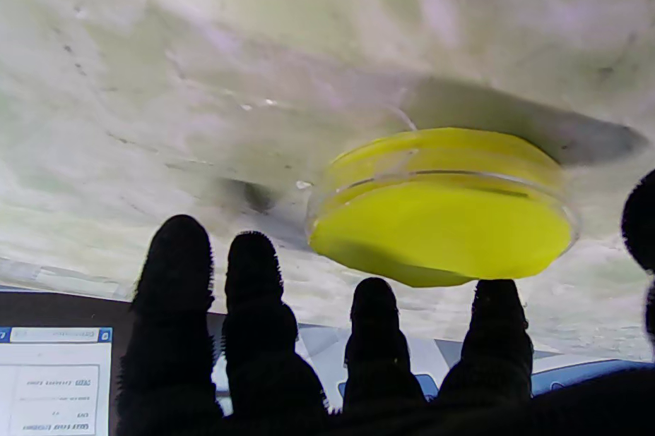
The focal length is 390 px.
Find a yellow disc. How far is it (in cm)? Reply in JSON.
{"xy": [439, 215], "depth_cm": 10.0}
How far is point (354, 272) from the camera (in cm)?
21.5
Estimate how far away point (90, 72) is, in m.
0.090
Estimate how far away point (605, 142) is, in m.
0.104
